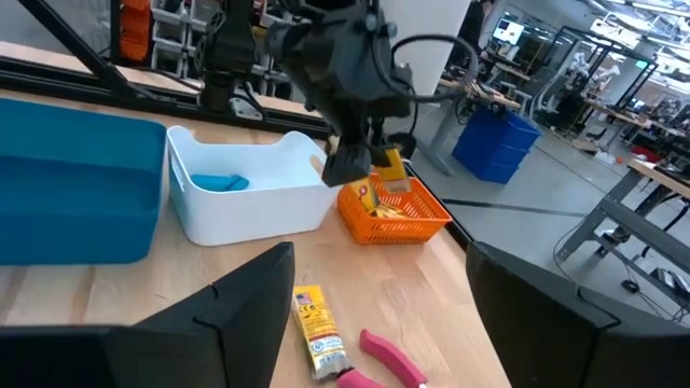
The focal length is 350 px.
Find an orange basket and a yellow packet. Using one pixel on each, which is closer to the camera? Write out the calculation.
Orange basket: pixel (413, 230), depth ~ 50.1 cm
Yellow packet: pixel (329, 360), depth ~ 30.8 cm
Compare the depths: 30.8 < 50.1
Answer: yellow packet
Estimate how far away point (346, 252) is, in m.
0.462
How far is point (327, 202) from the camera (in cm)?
44.3
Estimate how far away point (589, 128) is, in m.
4.871
